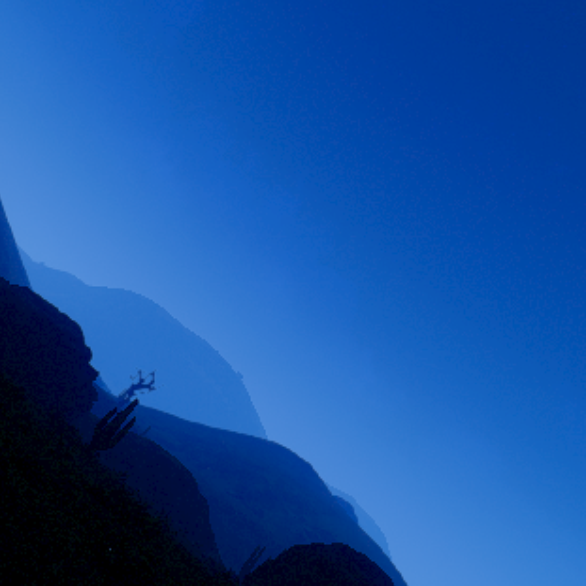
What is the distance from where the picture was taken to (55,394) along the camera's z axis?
3972 centimetres

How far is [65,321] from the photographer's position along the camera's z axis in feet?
138

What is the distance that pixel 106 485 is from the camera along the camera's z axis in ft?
68.9

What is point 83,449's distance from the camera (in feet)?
86.9

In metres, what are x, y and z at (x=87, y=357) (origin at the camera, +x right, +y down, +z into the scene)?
(-13.74, 3.92, 40.86)

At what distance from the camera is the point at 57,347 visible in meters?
38.5

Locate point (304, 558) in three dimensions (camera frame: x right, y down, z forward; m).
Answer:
(0.34, 10.26, 26.40)

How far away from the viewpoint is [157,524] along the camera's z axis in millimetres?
14597

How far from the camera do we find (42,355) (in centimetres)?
3723

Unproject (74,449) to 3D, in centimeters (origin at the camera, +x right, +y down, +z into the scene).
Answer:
(-570, 387, 1633)

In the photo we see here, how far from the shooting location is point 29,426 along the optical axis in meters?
14.6

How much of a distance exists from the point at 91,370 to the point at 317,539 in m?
49.1

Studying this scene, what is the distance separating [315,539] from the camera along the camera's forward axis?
8253 cm
